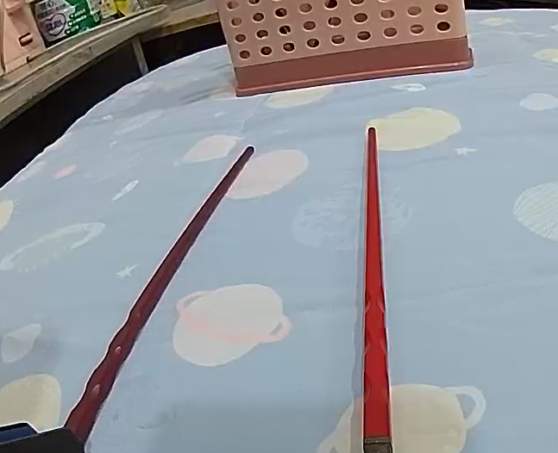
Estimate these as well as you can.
Q: So how far away from us is the surface at x=371, y=399 in this picture? Don't use digits.
A: Thirteen centimetres
Q: So how far away from us is the surface at x=422, y=286 in this picture? Don't use digits.
A: Seventeen centimetres
Q: So how far away from us is the surface at x=243, y=124 in this picture? Don't use digits.
A: Thirty-six centimetres
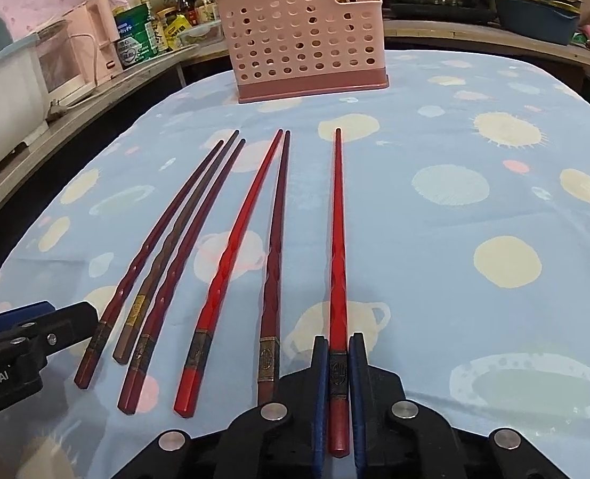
Q: So how far away from us is the surface at x=119, y=333 in this picture? Don't use digits.
A: Sixteen centimetres
Q: So how far away from us is the surface at x=307, y=205 in this picture? Don't use digits.
A: Twenty centimetres
Q: So how far away from us is the surface at x=368, y=275 in this picture? Don't use digits.
A: Fifteen centimetres
